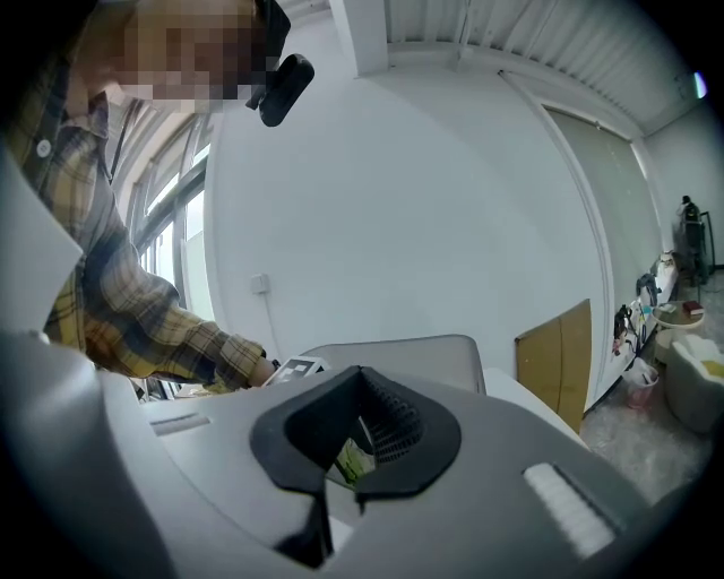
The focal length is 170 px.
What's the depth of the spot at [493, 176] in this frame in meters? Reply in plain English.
Somewhere near 0.583 m.
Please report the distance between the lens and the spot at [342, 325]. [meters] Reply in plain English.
0.681 m.
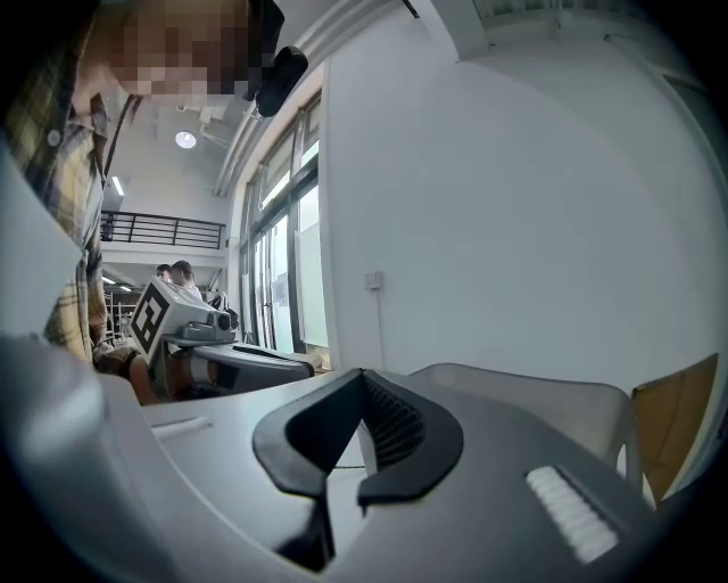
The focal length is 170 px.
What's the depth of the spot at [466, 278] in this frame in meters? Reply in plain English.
Somewhere near 0.553 m.
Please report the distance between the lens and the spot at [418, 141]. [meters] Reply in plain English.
0.640 m.
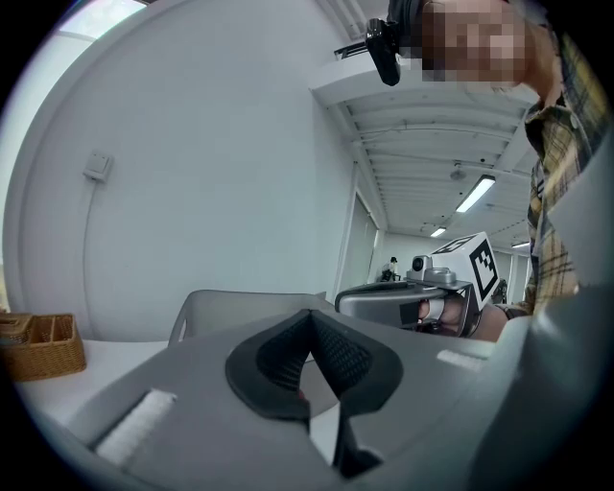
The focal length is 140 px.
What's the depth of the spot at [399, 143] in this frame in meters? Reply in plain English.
Somewhere near 1.376 m.
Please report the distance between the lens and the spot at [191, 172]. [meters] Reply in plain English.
0.416 m.
